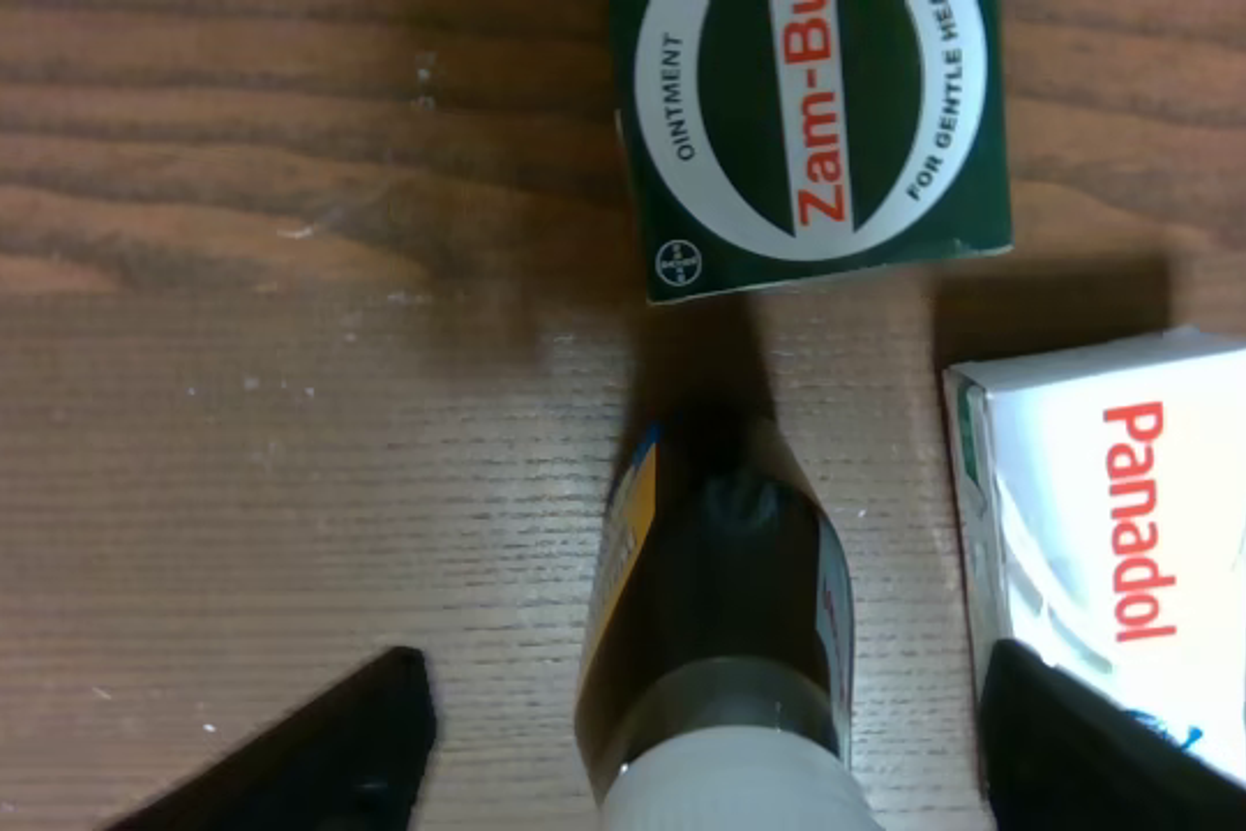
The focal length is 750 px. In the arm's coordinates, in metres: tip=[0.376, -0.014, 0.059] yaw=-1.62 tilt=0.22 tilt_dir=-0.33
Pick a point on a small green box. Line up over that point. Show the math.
Small green box: pixel (813, 118)
Where the gripper would land: (665, 495)
Offset right in the image ≈ 0.022 m
Offset up in the image ≈ 0.073 m
Image right, in the arm's axes = (cos(yaw), sin(yaw)) = (cos(-1.62), sin(-1.62)) = (-0.049, -0.999)
Image up, in the arm's axes = (-sin(yaw), cos(yaw)) = (0.999, -0.049)
Move = offset right × image right + offset up × image up = 0.022 × (-0.049, -0.999) + 0.073 × (0.999, -0.049) = (0.072, -0.026) m
New position = tip + move = (0.376, -0.014) + (0.072, -0.026) = (0.448, -0.040) m
Length of the move = √(0.072² + (-0.026)²) = 0.077 m
Lined up before the move (within 0.02 m)? 0.077 ≥ 0.02, so no
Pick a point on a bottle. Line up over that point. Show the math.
Bottle: pixel (716, 665)
Where the gripper would land: (665, 495)
Offset right in the image ≈ 0.003 m
Offset up in the image ≈ 0.010 m (measured in the arm's xy plane; from this camera angle, the point appears below the landing spot)
Image right, in the arm's axes = (cos(yaw), sin(yaw)) = (cos(-1.62), sin(-1.62)) = (-0.049, -0.999)
Image up, in the arm's axes = (-sin(yaw), cos(yaw)) = (0.999, -0.049)
Move = offset right × image right + offset up × image up = 0.003 × (-0.049, -0.999) + 0.010 × (0.999, -0.049) = (0.010, -0.003) m
New position = tip + move = (0.376, -0.014) + (0.010, -0.003) = (0.386, -0.017) m
Length of the move = √(0.010² + (-0.003)²) = 0.010 m
Lined up before the move (within 0.02 m)? 0.010 < 0.02, so yes
